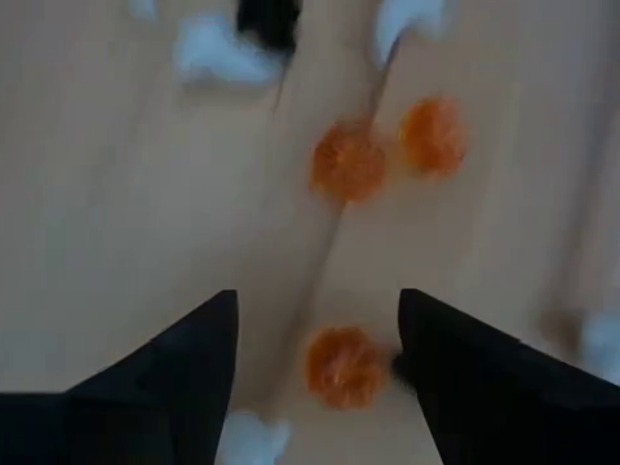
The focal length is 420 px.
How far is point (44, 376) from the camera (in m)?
0.12
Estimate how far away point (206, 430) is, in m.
0.08
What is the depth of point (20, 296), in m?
0.12
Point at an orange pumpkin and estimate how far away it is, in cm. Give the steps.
Pixel: (345, 373)
Opposite edges: (346, 327), (346, 408)
Apparent size = 408 - 327 = 81 px
Actual size ~ 2.4 cm
Depth = focal length * actual size / apparent size = 420 * 2.4 / 81 = 12.4 cm
